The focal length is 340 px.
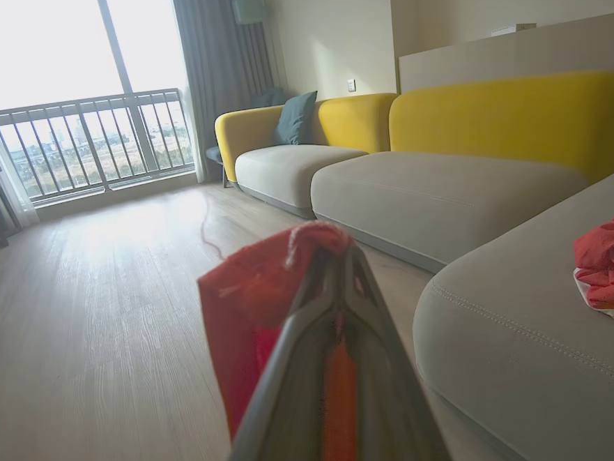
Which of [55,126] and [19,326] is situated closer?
[19,326]

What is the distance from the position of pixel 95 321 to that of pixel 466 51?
211.1 centimetres

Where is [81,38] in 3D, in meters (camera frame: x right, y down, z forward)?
(-1.891, -1.612, 2.948)

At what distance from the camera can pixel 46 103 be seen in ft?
9.61

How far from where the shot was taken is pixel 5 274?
207.5 centimetres

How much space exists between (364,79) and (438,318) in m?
2.24

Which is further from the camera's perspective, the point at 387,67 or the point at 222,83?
the point at 222,83

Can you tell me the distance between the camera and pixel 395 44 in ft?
6.95

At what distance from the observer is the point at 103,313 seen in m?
1.49

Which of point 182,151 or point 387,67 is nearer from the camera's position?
point 387,67

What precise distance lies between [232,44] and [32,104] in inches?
68.54

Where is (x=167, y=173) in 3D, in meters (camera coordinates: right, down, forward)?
(-1.363, -0.568, 3.504)

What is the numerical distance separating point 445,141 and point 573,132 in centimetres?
58.3

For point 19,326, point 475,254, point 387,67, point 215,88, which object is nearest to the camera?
point 475,254

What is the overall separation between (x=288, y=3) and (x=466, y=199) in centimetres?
285.6

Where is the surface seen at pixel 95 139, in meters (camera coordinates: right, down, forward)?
(-1.846, -0.798, 3.145)

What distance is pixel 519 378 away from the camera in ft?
1.61

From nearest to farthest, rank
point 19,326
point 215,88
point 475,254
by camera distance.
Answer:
point 475,254, point 19,326, point 215,88

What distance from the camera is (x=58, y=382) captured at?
113.2cm

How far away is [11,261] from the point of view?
7.404 ft

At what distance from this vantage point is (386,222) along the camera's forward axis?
1.33m

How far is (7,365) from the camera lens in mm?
1265

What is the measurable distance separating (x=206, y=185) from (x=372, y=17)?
6.900ft
